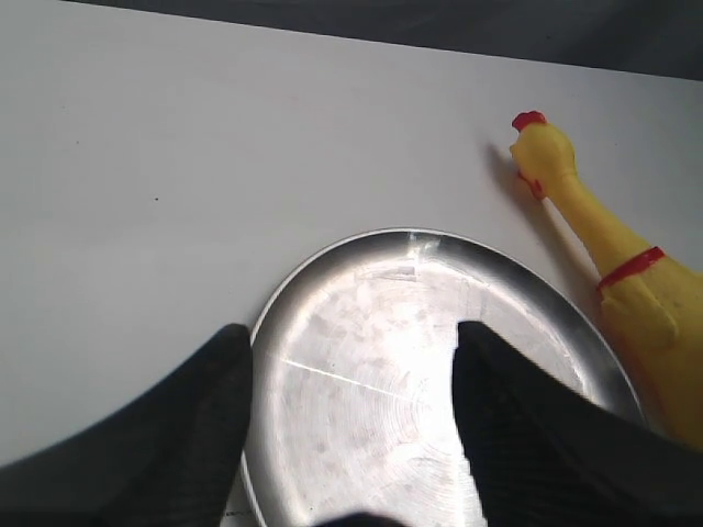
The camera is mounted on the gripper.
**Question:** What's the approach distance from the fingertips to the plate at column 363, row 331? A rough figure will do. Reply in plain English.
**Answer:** Roughly 21 centimeters ahead of the tips.

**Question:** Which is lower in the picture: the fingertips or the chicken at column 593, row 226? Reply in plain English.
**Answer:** The fingertips are lower in the picture.

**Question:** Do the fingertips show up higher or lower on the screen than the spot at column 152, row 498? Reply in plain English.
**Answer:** The fingertips are higher in the photo.

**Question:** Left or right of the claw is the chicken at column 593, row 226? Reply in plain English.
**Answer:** Pretty sure it's right.

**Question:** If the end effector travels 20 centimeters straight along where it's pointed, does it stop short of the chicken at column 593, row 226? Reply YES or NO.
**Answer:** YES.

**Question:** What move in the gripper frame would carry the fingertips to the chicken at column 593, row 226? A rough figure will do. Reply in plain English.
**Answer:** Move the gripper 18 centimeters to the right, 6 centimeters down and 28 centimeters forward.

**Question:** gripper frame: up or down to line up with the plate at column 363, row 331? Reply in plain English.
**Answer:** In the gripper's frame, pointing straight at the plate at column 363, row 331 requires the gripper to move down.

